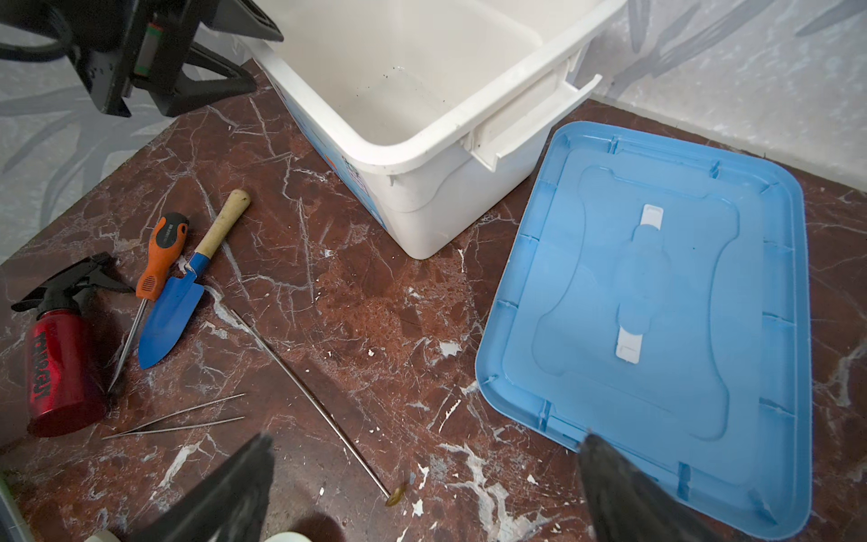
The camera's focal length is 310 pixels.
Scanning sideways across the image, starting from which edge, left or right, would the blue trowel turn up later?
right
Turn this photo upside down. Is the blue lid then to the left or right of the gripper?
left
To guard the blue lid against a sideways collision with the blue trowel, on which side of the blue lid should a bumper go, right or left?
left
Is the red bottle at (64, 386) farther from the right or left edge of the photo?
right
